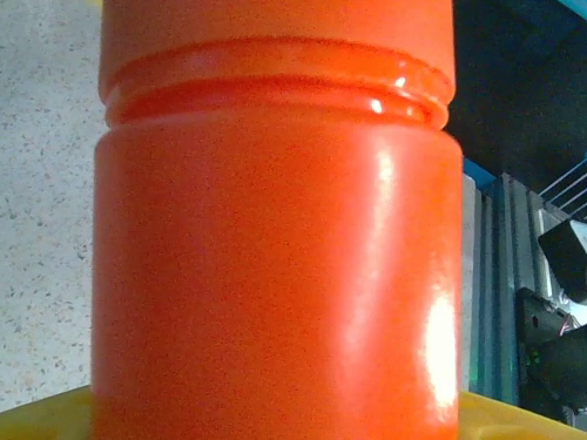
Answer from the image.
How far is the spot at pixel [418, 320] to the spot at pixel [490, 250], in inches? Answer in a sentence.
It comes to 21.5 in.
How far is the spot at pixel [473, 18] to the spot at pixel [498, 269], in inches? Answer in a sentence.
It comes to 11.6 in.
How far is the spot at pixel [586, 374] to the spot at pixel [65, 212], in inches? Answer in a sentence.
It comes to 17.3 in.
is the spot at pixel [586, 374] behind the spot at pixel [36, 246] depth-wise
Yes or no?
yes
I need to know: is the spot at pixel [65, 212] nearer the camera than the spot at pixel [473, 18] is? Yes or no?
yes
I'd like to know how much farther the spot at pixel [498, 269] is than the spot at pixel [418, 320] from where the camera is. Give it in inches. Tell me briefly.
About 18.9 in.
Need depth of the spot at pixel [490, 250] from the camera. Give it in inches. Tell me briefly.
21.9 in or so.
